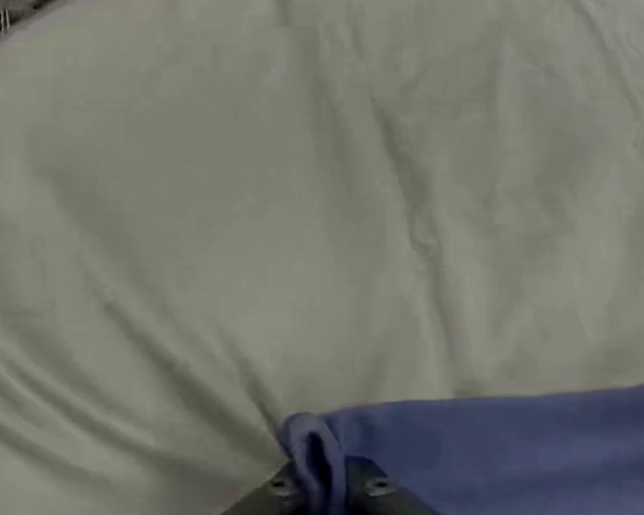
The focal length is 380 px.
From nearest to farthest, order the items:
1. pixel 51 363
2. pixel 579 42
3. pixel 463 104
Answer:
pixel 51 363
pixel 463 104
pixel 579 42

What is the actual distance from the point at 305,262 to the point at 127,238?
75mm

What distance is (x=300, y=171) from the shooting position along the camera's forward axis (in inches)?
5.82

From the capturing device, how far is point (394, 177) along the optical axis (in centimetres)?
14.2

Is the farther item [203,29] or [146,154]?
[203,29]

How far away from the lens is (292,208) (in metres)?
0.141

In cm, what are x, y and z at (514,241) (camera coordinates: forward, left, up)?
(13.3, -7.3, 0.7)

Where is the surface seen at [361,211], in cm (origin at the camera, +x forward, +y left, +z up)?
(13.6, -1.4, 1.7)

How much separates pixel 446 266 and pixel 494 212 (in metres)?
0.032

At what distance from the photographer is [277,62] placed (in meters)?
0.193

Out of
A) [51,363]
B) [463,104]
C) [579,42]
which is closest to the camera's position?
[51,363]

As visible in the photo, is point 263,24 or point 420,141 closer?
point 420,141

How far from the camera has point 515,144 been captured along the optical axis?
0.482 feet

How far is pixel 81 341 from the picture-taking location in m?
0.124

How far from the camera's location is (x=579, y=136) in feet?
0.485

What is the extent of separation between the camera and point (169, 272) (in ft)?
0.436

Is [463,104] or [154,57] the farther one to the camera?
[154,57]

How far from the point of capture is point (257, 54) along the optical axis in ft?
0.656

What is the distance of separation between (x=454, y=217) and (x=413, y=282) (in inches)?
1.21

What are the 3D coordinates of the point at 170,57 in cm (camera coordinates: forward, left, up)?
(21.5, 9.8, 13.3)

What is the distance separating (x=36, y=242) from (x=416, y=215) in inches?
6.74

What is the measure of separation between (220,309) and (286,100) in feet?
0.348
